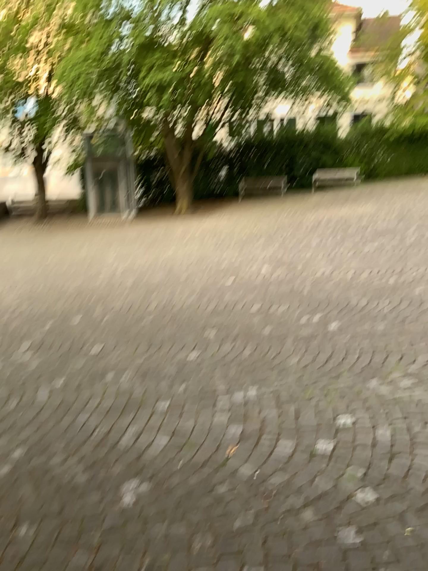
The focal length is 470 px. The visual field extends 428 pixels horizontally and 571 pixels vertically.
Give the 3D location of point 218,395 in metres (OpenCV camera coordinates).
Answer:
(0.03, 0.80, 3.41)

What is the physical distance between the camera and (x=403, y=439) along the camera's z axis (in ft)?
8.78

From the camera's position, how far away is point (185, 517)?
89.8 inches

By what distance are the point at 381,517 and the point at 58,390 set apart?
255 centimetres

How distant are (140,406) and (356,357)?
176cm

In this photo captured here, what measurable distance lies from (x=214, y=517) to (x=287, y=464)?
1.71ft

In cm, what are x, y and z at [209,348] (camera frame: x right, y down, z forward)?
(-5, 59, 435)

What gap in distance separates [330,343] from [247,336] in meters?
0.79

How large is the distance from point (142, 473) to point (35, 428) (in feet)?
3.26

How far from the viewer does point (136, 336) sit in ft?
15.9

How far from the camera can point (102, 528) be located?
2.26 meters

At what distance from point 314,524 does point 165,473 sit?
0.86m

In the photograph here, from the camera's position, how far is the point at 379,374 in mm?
3482

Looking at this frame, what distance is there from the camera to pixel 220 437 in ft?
9.45

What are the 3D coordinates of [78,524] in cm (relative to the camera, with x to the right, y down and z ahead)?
(-66, 116, 230)

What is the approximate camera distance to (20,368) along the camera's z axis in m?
4.28

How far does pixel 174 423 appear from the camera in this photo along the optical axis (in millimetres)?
3078

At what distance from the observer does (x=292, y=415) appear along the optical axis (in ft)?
9.98
